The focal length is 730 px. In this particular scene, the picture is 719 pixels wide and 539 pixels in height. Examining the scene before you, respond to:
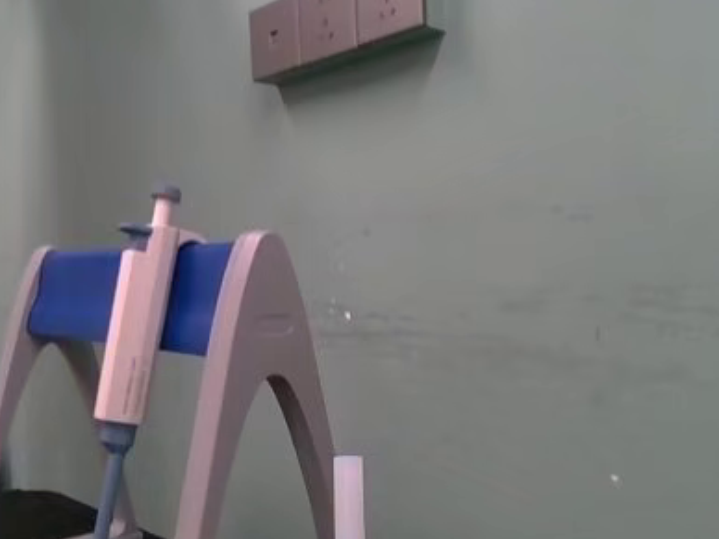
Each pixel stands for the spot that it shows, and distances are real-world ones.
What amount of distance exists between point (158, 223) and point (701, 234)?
42.8 centimetres

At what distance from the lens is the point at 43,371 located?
4.900 feet

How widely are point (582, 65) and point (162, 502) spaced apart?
905 millimetres

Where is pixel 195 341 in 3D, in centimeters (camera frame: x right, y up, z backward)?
(-9.6, -4.2, -41.8)

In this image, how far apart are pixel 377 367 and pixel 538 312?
21.4 centimetres

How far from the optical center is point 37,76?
4.597 ft

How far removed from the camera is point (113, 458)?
0.415 metres

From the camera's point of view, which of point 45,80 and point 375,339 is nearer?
point 375,339

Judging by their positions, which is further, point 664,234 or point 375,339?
point 375,339

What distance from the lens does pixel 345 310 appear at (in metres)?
0.868

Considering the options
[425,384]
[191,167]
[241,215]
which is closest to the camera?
[425,384]

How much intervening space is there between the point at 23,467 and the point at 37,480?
8.7 cm

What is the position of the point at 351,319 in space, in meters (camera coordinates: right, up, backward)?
(-0.011, -0.060, -0.863)

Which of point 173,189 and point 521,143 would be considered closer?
point 173,189

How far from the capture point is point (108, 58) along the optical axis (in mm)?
1216

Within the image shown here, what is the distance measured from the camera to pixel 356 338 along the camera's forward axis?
857 millimetres

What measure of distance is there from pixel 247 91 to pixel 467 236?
395 millimetres

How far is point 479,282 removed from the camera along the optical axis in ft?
2.442

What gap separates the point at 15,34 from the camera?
4.808ft

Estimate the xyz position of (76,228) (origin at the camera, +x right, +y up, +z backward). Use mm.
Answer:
(-519, 75, -1314)

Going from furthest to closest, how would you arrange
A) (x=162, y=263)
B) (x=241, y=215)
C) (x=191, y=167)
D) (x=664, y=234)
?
(x=191, y=167) → (x=241, y=215) → (x=664, y=234) → (x=162, y=263)

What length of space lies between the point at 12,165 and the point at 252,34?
84.3cm

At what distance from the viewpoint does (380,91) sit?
82.5 cm
